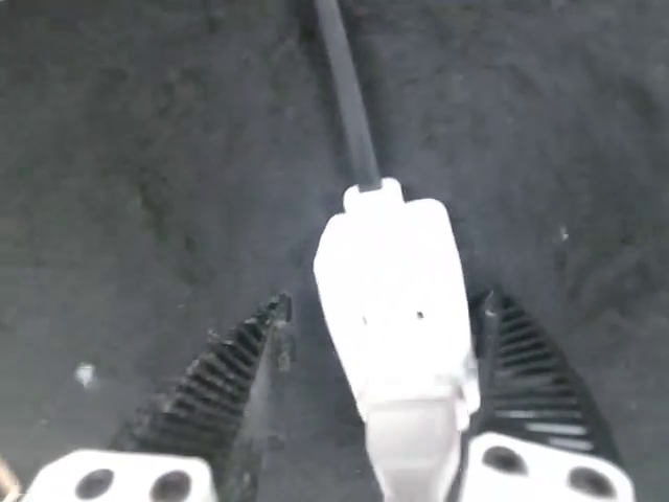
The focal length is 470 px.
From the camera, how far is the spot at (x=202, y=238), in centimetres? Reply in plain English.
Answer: It's 11.9 cm away.
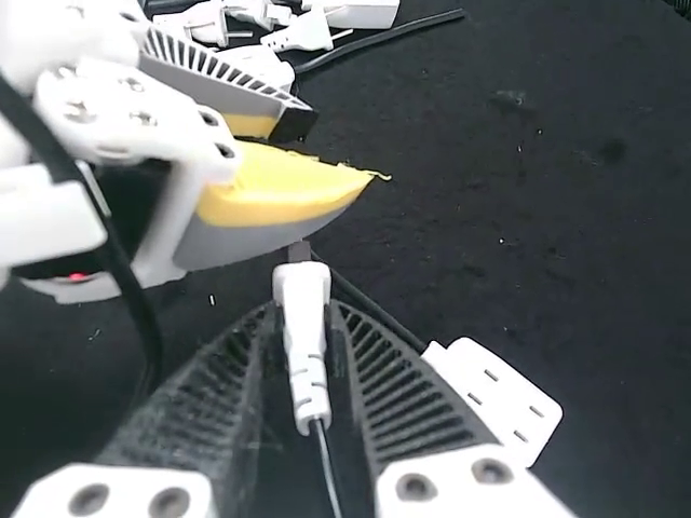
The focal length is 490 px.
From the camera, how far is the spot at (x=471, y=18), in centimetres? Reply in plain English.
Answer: It's 31.8 cm away.
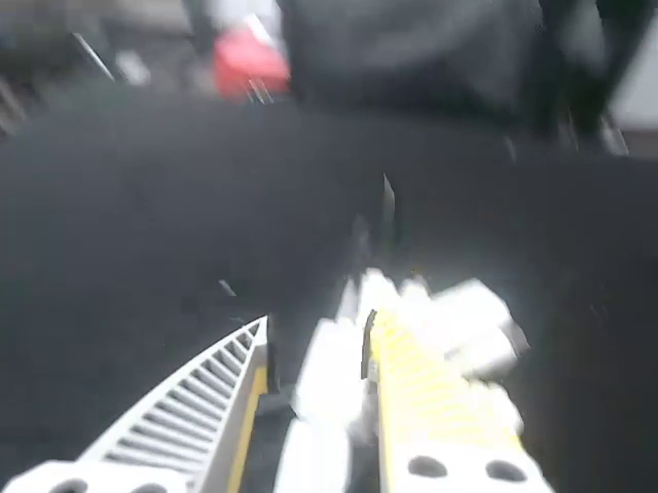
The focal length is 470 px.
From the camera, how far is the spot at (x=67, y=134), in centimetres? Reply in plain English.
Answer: It's 45.9 cm away.
